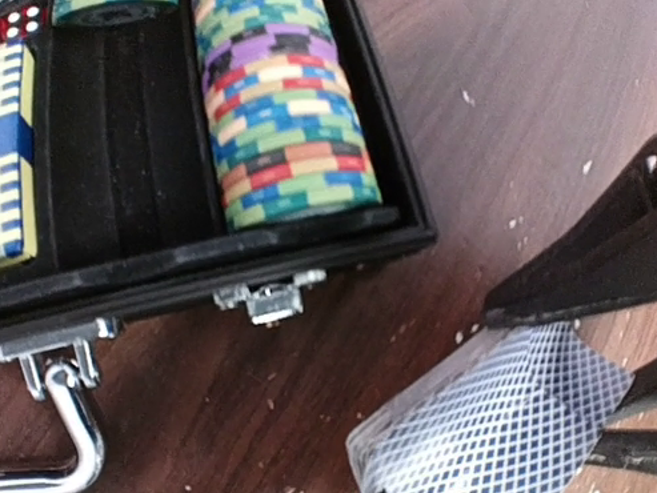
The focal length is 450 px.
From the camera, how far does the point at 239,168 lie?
0.100 m

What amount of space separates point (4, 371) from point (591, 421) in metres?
0.178

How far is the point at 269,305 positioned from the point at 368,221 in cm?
3.0

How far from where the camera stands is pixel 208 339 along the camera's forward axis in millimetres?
125

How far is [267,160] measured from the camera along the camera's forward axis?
97 mm

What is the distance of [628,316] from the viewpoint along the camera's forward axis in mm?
171

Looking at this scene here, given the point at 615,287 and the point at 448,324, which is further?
the point at 448,324

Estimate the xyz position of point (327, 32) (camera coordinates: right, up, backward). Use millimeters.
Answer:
(-1, 59, -114)

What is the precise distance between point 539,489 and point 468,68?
0.538 ft

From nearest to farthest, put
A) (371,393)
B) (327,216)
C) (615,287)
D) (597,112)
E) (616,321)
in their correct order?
(615,287) → (327,216) → (371,393) → (616,321) → (597,112)

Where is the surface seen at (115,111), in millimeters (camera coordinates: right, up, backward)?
(-68, 44, -129)

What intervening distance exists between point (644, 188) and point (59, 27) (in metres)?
0.182

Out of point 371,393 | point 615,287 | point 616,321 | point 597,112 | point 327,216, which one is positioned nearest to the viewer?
point 615,287

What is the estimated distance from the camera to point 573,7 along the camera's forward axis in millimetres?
220

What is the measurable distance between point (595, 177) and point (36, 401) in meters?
0.238

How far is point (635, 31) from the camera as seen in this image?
239 mm

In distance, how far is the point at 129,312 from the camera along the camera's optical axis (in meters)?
0.092

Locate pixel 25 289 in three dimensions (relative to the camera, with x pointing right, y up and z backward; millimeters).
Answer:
(-64, -8, -80)

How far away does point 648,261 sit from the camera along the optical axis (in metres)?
0.076

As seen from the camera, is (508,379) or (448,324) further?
(448,324)

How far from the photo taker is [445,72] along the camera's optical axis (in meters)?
0.174

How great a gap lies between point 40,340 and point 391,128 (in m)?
0.104

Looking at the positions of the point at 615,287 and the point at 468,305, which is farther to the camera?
the point at 468,305
